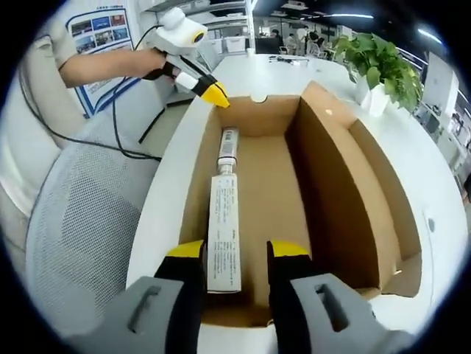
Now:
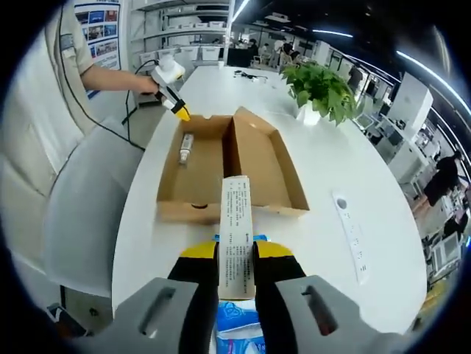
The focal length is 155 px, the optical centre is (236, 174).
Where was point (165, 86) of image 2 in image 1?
[178, 55]
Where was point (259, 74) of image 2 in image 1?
[297, 57]
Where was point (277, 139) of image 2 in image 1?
[362, 133]
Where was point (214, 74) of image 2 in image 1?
[246, 61]
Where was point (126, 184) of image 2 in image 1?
[134, 218]
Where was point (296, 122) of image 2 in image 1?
[362, 110]
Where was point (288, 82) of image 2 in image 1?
[345, 58]
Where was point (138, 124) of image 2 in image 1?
[168, 125]
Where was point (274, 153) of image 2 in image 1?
[363, 155]
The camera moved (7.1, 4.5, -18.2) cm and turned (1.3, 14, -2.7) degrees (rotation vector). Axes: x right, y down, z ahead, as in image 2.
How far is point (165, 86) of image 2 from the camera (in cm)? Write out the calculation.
Same point in image 1: (178, 55)
Lens distortion: too large to triangulate
Estimated depth ≈ 33.2 cm
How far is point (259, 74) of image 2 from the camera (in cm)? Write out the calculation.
Same point in image 1: (297, 57)
Lens distortion: too large to triangulate
Estimated depth ≈ 128.0 cm
